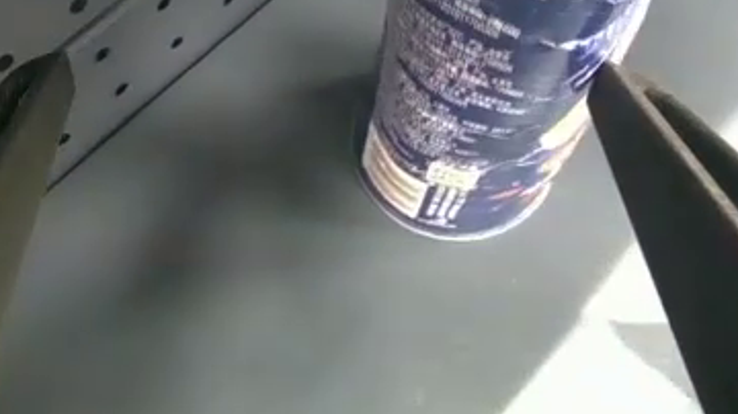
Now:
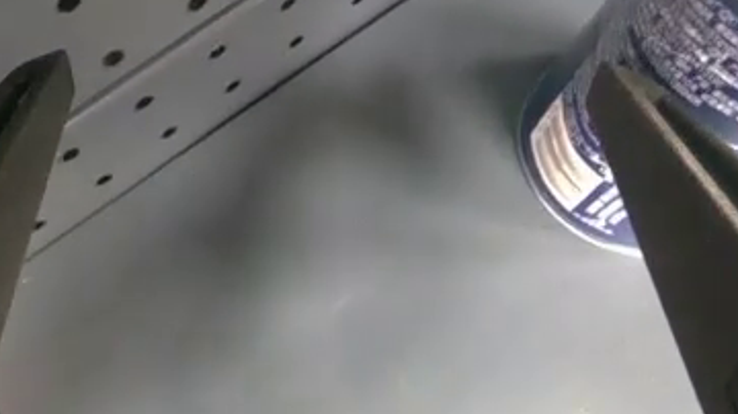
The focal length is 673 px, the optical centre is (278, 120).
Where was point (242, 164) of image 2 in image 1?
[88, 213]
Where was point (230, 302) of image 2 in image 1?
[89, 349]
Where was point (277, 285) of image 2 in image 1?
[134, 325]
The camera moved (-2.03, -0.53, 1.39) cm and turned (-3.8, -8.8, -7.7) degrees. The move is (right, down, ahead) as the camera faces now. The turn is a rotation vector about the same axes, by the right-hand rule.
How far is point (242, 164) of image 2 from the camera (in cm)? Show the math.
In image 1: (88, 213)
Lens distortion: small
Corrected for the turn = (88, 213) rotated by (3.8, 8.8, 7.7) degrees = (189, 147)
Parallax in x = 189 − 242 = -53 px
Pixels from centre = 189 − 278 = -89 px
Depth = (focal length × move right − pixels from centre × move ahead) / parallax = (673 × (-2.03) − (-89) × 1.39) / (-53) = (-1366.19 − (-123.71)) / (-53) = -1242.48 / (-53) = 23.4 cm
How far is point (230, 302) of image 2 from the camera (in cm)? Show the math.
In image 1: (89, 349)
Lens distortion: small
Corrected for the turn = (89, 349) rotated by (3.8, 8.8, 7.7) degrees = (175, 275)
Parallax in x = 175 − 230 = -55 px
Pixels from centre = 175 − 278 = -103 px
Depth = (focal length × move right − pixels from centre × move ahead) / parallax = (673 × (-2.03) − (-103) × 1.39) / (-55) = (-1366.19 − (-143.17)) / (-55) = -1223.02 / (-55) = 22.2 cm
